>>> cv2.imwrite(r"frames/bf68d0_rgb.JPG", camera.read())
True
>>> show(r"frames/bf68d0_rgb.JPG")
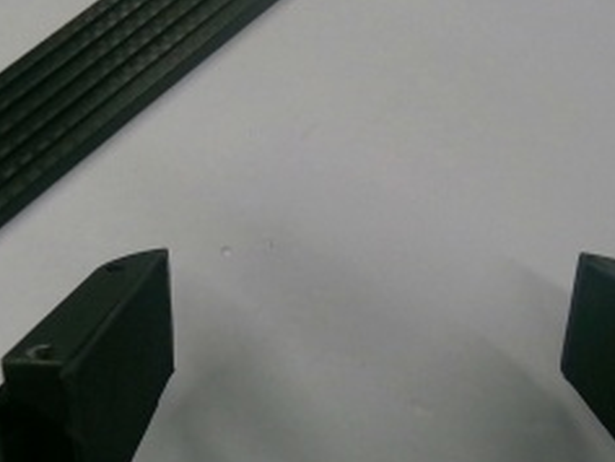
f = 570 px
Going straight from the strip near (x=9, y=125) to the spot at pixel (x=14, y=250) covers 3 centimeters.
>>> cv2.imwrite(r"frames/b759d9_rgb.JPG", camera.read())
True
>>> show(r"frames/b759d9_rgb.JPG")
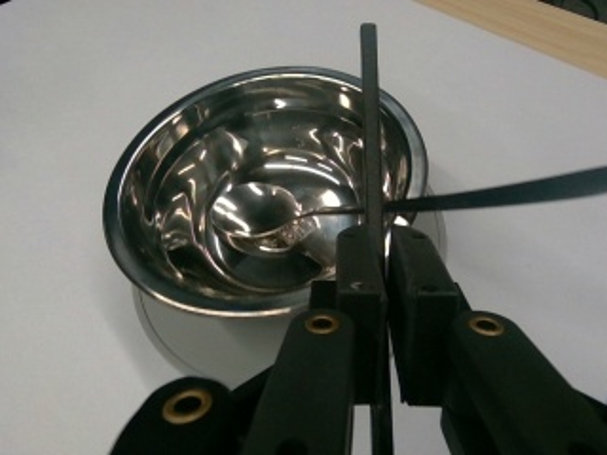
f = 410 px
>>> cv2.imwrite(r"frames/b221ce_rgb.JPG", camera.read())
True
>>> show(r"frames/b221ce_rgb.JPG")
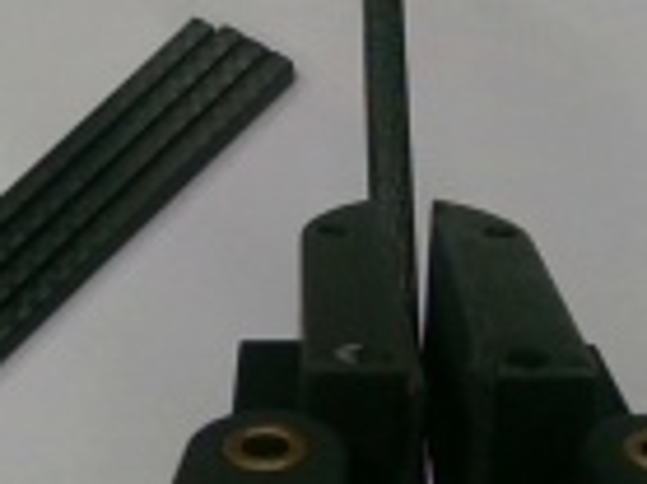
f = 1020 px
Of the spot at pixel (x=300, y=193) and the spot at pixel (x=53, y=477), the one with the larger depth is the spot at pixel (x=300, y=193).
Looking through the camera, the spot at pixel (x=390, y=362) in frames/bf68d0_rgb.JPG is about 11 centimeters away.
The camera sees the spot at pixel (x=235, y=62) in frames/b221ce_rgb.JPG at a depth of 21 centimeters.
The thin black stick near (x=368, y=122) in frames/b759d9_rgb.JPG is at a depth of 12 centimeters.
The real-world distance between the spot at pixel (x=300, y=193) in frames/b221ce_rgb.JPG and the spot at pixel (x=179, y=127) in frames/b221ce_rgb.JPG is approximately 3 centimeters.
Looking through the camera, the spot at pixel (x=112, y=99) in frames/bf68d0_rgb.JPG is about 15 centimeters away.
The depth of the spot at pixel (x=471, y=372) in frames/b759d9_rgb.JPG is 6 centimeters.
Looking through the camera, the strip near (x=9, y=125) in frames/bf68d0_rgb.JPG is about 14 centimeters away.
